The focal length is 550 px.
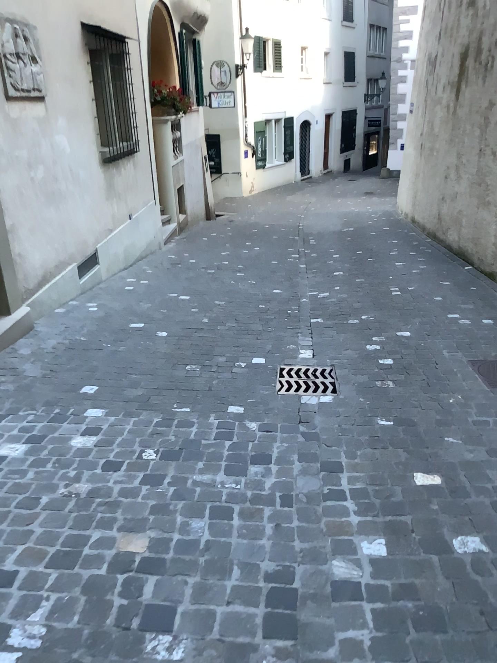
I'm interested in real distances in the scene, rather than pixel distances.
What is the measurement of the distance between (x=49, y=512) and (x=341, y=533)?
1.11 metres

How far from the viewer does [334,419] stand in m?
2.94

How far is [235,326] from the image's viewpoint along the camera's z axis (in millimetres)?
4582

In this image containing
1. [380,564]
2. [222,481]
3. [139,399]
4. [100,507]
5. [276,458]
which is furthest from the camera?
[139,399]

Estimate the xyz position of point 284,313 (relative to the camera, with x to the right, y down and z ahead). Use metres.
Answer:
(0.33, -0.10, 4.93)

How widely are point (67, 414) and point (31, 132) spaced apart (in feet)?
9.20

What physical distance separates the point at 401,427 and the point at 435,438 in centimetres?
19

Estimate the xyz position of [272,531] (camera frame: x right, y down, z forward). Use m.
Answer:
(0.09, 0.76, 2.03)

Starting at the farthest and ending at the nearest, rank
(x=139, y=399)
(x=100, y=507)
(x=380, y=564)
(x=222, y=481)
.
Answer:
(x=139, y=399) > (x=222, y=481) > (x=100, y=507) > (x=380, y=564)

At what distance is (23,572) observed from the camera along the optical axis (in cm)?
180

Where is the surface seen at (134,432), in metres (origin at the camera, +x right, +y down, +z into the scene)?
(-0.57, 0.55, 2.79)

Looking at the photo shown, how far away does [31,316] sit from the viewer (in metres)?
4.86

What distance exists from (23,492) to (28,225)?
2.96 m

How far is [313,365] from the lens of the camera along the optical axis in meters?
3.76

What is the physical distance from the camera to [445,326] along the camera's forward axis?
14.5 feet

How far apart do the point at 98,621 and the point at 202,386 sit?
186 cm

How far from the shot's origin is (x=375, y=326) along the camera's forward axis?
14.8ft

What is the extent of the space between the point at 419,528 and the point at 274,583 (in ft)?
1.94

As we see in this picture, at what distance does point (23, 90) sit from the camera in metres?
4.54

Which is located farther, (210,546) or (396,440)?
(396,440)

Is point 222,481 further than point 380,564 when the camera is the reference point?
Yes

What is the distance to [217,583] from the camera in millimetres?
1767
